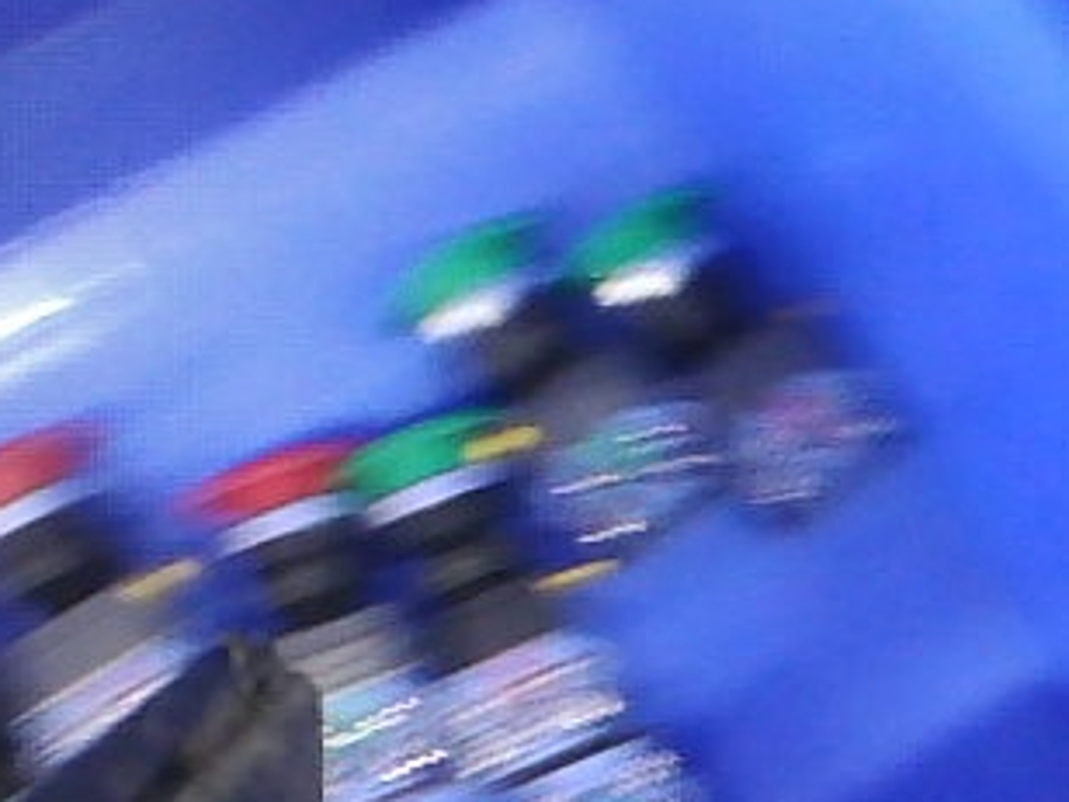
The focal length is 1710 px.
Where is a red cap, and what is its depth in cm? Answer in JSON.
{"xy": [279, 477], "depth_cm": 35.4}
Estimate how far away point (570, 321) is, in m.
0.374
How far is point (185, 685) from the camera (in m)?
0.106
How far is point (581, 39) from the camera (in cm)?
42.3
